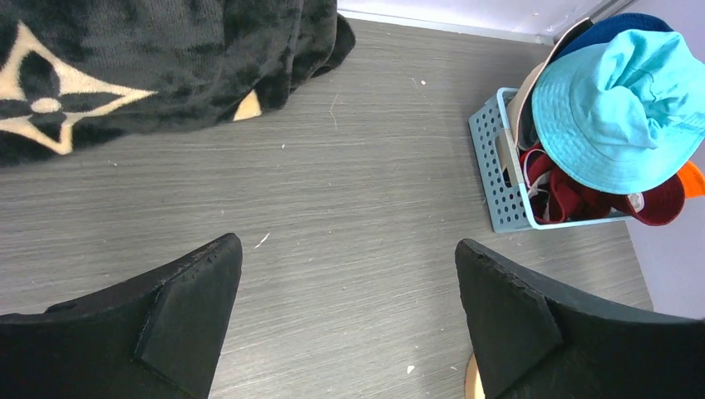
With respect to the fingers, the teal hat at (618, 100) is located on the right.
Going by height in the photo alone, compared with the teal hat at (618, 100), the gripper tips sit lower.
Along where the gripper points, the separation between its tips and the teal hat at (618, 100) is 27 cm.
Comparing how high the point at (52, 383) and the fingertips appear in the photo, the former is lower.
